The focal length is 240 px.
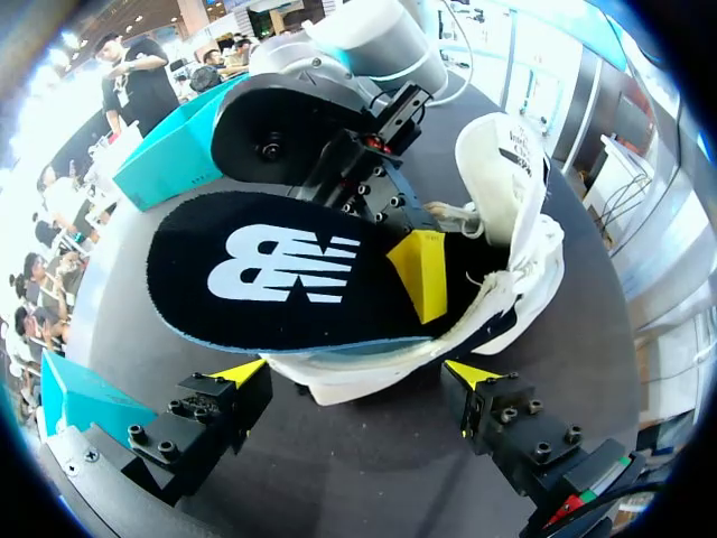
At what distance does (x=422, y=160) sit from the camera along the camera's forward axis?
0.318 m

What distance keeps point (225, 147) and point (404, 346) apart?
14.0cm

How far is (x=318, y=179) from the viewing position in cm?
13.6

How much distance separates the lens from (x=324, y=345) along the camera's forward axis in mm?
74

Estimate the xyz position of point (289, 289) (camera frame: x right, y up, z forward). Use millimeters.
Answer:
(-22, -5, 74)

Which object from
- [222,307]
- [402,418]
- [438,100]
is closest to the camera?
[222,307]

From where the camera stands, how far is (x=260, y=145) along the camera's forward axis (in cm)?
10.6

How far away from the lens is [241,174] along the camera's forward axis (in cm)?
11.7

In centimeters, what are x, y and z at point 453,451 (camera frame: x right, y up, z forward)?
(8.1, -14.9, 14.7)

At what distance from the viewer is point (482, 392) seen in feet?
0.218

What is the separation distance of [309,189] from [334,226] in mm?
64

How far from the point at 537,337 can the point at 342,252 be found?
21.7cm

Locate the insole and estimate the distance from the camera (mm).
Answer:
(268,269), 72 mm

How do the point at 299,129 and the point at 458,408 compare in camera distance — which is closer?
the point at 458,408

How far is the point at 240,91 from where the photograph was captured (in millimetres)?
82

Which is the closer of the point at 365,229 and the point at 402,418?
the point at 365,229

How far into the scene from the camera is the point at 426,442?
155 mm

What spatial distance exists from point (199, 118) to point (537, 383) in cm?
59.8
